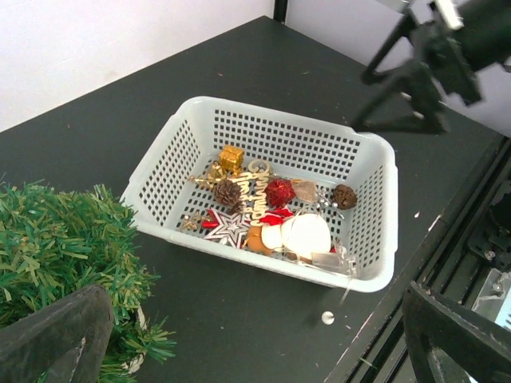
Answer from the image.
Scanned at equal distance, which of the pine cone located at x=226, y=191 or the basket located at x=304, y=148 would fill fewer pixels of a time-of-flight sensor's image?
the pine cone
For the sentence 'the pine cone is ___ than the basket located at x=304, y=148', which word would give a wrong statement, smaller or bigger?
bigger
